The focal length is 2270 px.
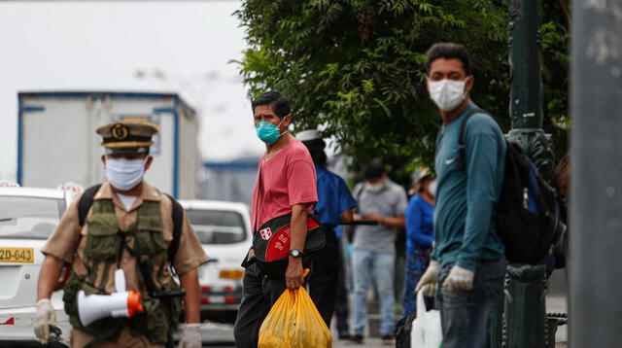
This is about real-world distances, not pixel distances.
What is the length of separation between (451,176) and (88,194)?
63.3 inches

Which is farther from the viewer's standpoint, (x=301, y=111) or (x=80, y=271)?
(x=301, y=111)

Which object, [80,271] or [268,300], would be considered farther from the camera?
[268,300]

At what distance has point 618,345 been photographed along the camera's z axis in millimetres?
7445

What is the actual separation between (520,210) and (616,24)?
2621mm

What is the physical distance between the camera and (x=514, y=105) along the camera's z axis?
13797mm

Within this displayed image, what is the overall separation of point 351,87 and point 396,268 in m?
22.8

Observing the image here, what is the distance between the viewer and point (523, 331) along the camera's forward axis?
1356 cm

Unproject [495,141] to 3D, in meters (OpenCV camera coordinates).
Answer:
(0.81, -0.14, 9.95)

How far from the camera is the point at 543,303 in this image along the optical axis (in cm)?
1391

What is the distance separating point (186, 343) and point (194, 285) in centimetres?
35

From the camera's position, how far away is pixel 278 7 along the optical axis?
16.9 meters

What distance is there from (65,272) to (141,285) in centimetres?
76

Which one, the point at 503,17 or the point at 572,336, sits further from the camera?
the point at 503,17

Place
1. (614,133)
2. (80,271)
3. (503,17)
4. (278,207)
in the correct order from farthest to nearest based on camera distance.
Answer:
(503,17) > (278,207) > (80,271) > (614,133)

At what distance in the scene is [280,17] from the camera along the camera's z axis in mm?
17094

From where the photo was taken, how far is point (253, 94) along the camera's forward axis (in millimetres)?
18156

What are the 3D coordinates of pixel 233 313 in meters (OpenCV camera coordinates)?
(-0.91, 1.63, 26.61)

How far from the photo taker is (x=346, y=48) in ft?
56.1

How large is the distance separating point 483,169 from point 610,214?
236 cm

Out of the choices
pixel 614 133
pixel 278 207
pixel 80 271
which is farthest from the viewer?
pixel 278 207

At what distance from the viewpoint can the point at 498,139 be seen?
32.9 ft

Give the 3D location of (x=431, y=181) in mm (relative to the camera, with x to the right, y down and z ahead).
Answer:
(1221, 74, 23109)
